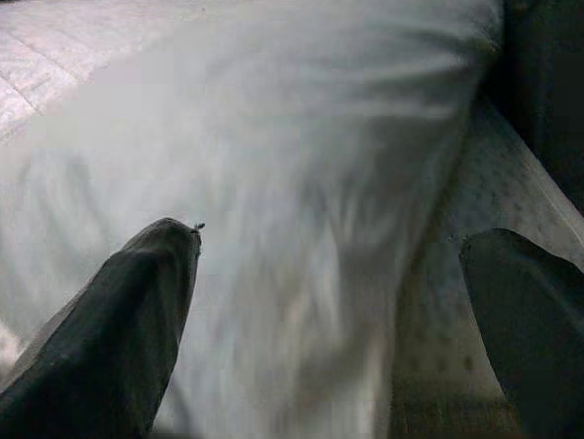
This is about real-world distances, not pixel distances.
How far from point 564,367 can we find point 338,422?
9.4 cm

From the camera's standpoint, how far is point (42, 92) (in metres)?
0.687

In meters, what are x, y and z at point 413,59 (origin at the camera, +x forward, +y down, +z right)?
(0.289, -0.115, 0.088)

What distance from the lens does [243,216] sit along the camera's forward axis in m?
0.165

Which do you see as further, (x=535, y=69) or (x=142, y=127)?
(x=535, y=69)

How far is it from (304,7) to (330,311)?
0.258 metres

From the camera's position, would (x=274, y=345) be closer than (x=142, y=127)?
Yes

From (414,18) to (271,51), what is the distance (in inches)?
5.76

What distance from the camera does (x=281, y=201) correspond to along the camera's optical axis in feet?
0.559

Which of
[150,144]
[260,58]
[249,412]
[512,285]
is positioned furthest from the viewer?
[260,58]

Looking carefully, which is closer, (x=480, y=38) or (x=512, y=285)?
(x=512, y=285)

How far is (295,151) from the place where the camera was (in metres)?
0.190

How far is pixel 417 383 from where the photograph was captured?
0.244 meters

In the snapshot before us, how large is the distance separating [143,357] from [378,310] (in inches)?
4.54

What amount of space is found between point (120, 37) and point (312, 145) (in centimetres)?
94.2

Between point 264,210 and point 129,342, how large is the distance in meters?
0.106

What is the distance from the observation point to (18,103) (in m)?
0.656

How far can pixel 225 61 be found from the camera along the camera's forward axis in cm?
24.9

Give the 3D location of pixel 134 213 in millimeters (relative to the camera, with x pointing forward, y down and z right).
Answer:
(182, -3, -71)

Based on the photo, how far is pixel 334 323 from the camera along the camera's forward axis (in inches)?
5.91

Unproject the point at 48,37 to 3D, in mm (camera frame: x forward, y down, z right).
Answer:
(986, -440, -587)

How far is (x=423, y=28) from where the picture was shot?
325mm

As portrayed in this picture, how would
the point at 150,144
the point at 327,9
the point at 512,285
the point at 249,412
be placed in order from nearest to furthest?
the point at 512,285
the point at 249,412
the point at 150,144
the point at 327,9
